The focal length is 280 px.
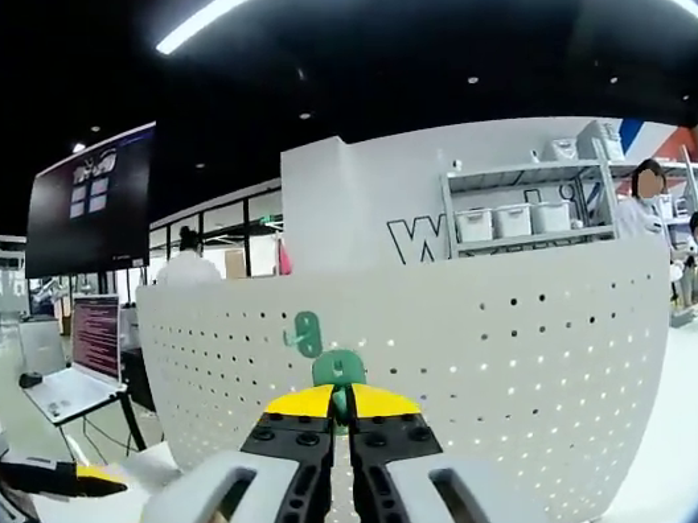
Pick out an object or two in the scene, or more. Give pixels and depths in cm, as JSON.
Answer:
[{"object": "green hook", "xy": [339, 367], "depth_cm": 12.5}, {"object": "pegboard", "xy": [493, 353], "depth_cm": 19.7}]

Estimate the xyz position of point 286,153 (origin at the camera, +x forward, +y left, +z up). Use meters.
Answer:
(2.986, 0.712, 1.234)

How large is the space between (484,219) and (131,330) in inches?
139.08

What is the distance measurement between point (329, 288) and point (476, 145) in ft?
9.06

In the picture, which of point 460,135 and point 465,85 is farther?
point 460,135

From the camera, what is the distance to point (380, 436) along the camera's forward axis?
71 millimetres

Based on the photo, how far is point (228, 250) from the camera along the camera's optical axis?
4.10 metres

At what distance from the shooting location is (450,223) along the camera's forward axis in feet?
6.51

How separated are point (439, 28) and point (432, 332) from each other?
2.24 metres

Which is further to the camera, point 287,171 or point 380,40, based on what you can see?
point 287,171

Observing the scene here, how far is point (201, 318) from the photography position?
0.30m

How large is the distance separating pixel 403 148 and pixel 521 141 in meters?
1.25

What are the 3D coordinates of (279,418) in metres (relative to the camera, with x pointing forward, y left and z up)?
(0.076, 0.021, -0.049)

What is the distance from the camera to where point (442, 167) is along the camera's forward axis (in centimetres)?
202.4

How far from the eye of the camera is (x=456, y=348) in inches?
8.19

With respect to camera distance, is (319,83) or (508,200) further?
(508,200)

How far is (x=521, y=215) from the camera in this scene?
71.92 inches

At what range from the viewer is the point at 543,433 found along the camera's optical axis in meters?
0.17
